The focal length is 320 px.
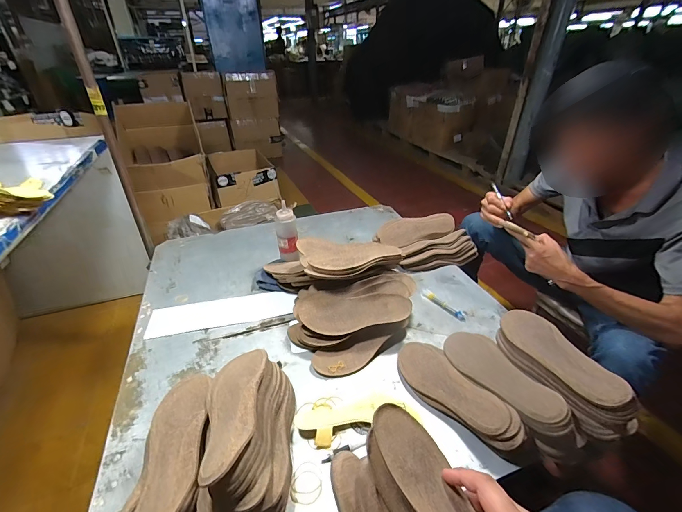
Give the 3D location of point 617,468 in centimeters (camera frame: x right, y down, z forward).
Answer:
(88.7, 68.1, 103.2)

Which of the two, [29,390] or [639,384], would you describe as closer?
[639,384]

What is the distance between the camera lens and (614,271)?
0.89 metres

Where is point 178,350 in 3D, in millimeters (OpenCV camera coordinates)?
(-367, 213, 727)

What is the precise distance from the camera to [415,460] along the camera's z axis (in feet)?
1.20

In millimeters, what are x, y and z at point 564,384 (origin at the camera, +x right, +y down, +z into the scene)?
(363, 209, 523)

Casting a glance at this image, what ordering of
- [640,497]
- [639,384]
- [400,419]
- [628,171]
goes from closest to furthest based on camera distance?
[400,419] → [639,384] → [628,171] → [640,497]

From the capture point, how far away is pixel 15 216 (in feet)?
2.11

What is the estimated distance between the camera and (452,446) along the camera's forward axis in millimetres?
548

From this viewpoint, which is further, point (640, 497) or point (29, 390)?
point (29, 390)

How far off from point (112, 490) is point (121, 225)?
1235 mm

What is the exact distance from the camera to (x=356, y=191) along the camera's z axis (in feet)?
8.79

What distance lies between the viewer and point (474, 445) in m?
0.55

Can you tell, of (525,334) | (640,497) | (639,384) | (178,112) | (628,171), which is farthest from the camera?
(178,112)

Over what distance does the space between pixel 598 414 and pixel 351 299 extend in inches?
18.19

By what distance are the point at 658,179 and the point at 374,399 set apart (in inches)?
30.13

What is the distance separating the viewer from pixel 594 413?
487mm

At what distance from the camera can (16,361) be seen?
1237 mm

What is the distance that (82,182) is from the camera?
1.31 m

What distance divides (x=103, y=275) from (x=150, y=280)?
0.72 meters

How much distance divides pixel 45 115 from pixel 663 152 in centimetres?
201.8

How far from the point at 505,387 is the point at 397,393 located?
0.19m

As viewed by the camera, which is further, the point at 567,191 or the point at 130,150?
the point at 130,150
